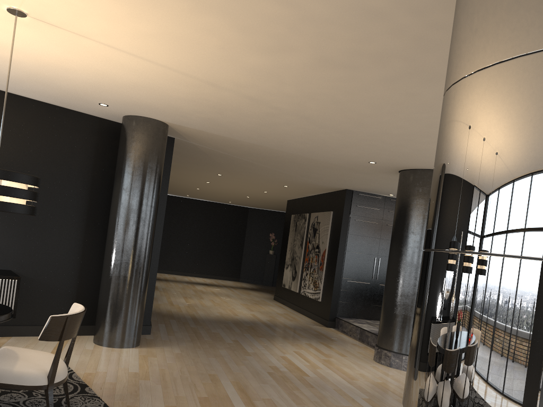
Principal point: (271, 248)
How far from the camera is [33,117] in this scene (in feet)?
17.5

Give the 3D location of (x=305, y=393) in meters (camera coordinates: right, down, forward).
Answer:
(0.34, 1.46, 4.72)

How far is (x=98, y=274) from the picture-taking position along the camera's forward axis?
596 centimetres

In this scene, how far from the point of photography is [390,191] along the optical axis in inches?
342

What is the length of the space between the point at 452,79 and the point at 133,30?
2.30 metres

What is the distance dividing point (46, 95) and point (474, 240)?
507 centimetres

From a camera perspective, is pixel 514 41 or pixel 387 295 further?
pixel 387 295

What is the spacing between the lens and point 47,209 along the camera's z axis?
553 cm

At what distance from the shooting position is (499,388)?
52.3 inches

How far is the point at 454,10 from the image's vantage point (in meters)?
2.38

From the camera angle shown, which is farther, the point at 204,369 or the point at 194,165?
the point at 194,165

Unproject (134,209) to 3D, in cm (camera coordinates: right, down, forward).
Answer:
(-160, -46, 549)

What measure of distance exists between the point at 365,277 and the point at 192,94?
19.5 ft

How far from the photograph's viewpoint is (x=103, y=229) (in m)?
5.95

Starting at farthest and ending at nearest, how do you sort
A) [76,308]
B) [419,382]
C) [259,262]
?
[259,262] → [76,308] → [419,382]

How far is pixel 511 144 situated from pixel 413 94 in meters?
2.44

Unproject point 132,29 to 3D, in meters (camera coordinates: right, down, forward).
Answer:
(-0.93, -1.46, 3.13)

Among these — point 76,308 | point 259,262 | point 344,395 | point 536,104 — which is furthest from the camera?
point 259,262

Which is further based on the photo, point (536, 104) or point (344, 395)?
point (344, 395)

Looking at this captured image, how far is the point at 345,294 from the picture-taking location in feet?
30.2

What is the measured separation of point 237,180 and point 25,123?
17.2ft

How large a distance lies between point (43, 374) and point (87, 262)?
297 centimetres

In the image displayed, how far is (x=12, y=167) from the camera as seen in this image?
5.26m
